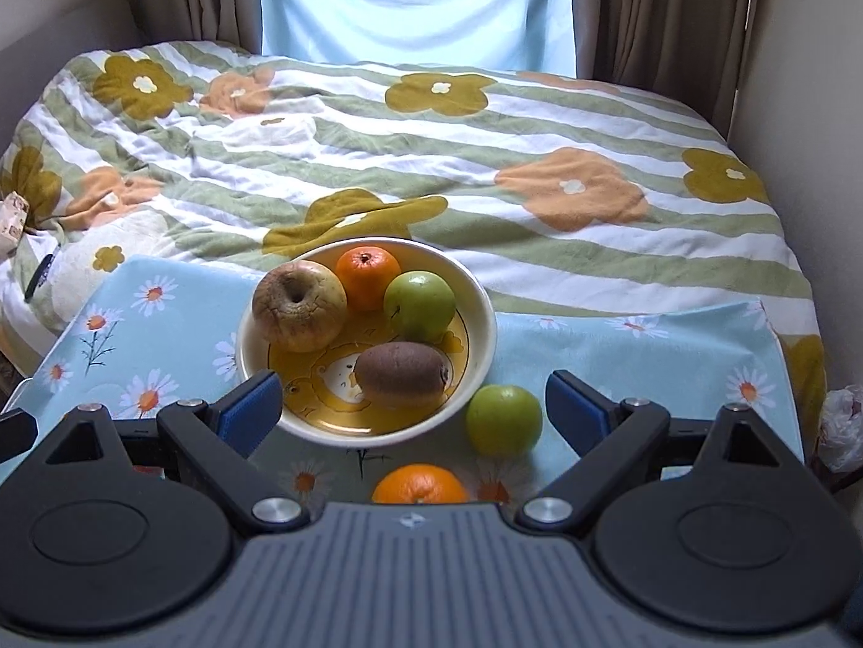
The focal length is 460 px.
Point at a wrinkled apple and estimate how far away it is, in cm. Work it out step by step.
Location: (298, 308)
Endpoints: (253, 316), (346, 300)
Span in pixels = √((346 - 253)² + (316 - 300)²) = 94 px
Actual span ≈ 7.2 cm
Distance from the camera = focal length · actual span / span in pixels = 460 · 7.2 / 94 = 35.2 cm
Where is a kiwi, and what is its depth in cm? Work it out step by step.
Location: (402, 374)
Endpoints: (353, 375), (450, 375)
Span in pixels = 450 - 353 = 97 px
Actual span ≈ 6.9 cm
Distance from the camera = focal length · actual span / span in pixels = 460 · 6.9 / 97 = 32.7 cm
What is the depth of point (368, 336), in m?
0.377
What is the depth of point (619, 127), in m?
0.988
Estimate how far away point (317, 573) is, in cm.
4.5
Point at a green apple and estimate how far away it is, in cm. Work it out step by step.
Location: (420, 305)
Endpoints: (384, 299), (455, 314)
Span in pixels = √((455 - 384)² + (314 - 299)²) = 73 px
Actual span ≈ 5.5 cm
Distance from the camera = focal length · actual span / span in pixels = 460 · 5.5 / 73 = 34.7 cm
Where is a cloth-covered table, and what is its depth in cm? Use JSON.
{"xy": [621, 345], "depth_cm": 36.2}
